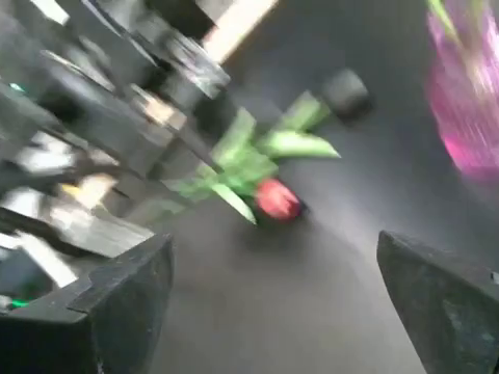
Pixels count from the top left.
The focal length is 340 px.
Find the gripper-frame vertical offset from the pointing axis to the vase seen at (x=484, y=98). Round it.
3 centimetres up
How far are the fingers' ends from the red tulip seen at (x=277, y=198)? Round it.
25 centimetres
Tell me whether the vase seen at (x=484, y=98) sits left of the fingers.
No
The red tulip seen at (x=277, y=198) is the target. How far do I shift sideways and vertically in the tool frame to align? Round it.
2 centimetres to the right and 8 centimetres down
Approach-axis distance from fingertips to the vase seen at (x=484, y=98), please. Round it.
12 centimetres
